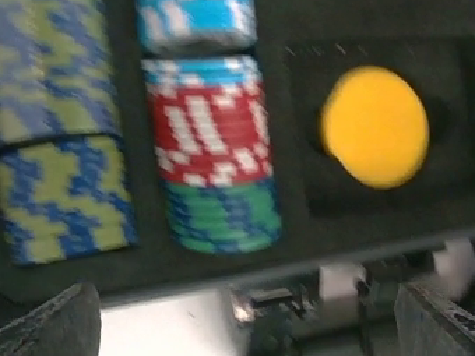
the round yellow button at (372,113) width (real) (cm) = 5.0
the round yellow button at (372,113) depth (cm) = 25.0
